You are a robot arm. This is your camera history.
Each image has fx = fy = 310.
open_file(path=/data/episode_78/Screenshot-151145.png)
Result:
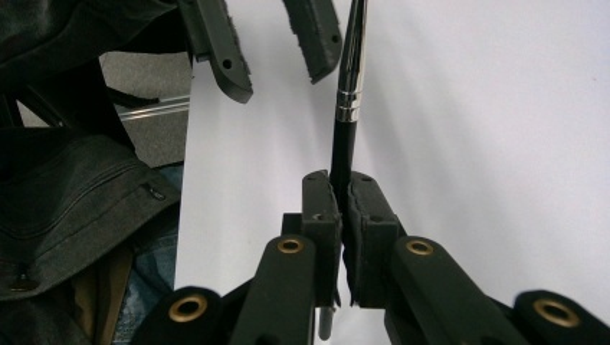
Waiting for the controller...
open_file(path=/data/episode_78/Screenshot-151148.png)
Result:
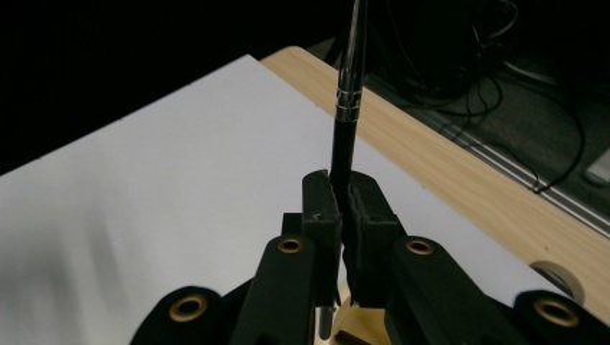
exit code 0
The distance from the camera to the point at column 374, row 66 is 57.0 inches.
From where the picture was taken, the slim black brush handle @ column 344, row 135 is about 3.6 inches away.
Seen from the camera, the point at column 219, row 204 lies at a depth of 15.0 inches.
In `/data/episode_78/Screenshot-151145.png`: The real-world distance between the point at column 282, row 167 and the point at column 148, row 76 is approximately 52.1 inches.
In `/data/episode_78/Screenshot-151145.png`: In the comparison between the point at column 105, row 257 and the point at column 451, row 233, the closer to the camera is the point at column 451, row 233.
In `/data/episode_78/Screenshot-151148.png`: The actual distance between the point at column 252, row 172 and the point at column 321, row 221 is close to 13.3 inches.
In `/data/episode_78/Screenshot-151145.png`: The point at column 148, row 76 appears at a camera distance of 51.4 inches.
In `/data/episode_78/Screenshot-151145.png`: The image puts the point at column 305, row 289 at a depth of 2.2 inches.
